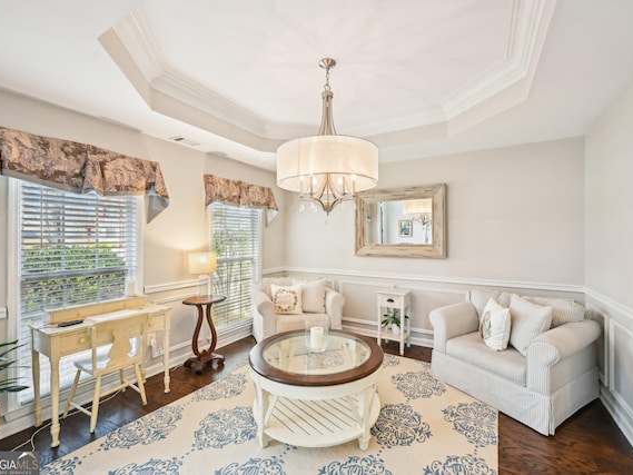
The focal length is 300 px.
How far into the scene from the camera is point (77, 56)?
6.11 ft

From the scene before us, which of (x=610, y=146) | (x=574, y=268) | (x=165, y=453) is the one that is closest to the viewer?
(x=165, y=453)

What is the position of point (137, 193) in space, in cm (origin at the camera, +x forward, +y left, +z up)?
(297, 174, 43)

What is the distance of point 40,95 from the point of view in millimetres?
2341

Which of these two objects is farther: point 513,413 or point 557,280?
point 557,280

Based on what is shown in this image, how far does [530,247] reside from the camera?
3283 mm

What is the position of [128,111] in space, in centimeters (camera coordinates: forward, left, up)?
(264, 162, 109)

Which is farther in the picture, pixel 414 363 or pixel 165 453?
pixel 414 363

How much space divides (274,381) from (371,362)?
718mm

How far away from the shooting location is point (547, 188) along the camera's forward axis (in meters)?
3.17

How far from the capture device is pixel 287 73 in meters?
2.56

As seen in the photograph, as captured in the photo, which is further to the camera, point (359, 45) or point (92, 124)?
point (92, 124)

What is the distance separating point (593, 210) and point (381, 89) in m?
2.33

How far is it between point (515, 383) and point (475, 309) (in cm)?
94

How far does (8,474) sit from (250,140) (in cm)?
326

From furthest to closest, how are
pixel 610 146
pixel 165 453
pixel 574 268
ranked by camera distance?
1. pixel 574 268
2. pixel 610 146
3. pixel 165 453

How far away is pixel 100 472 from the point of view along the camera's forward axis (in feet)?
6.23

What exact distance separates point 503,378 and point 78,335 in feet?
11.0

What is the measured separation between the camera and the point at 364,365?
2.16 metres

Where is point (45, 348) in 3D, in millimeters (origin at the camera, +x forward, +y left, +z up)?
(2248, 1979, -813)

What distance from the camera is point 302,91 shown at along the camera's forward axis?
2.87 metres

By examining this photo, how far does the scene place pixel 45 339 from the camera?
88.3 inches

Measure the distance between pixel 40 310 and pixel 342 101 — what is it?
10.7 ft
